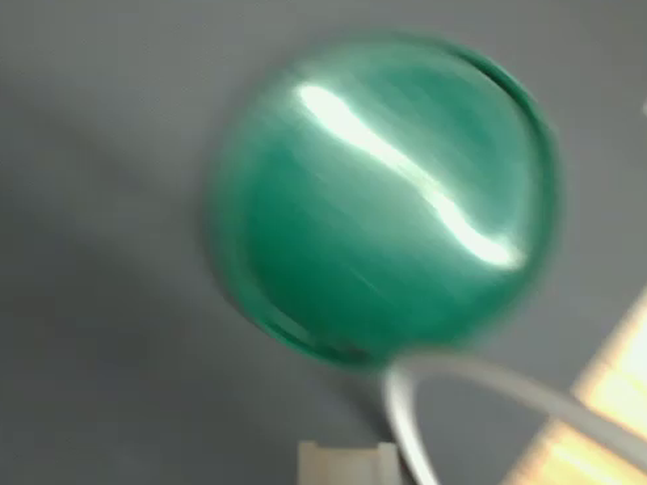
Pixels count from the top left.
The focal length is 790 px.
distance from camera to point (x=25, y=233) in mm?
The camera is 197 mm from point (x=25, y=233).
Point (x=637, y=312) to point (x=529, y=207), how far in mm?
About 45 mm apart.
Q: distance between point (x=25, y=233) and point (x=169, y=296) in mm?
Around 39 mm, point to point.
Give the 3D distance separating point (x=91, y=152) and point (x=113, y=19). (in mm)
Around 32 mm.
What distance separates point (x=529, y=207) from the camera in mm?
That's 211 mm.
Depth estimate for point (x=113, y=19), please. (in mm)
Depth: 192 mm.
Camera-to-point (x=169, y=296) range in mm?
Roughly 205 mm.
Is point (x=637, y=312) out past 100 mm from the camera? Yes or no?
yes
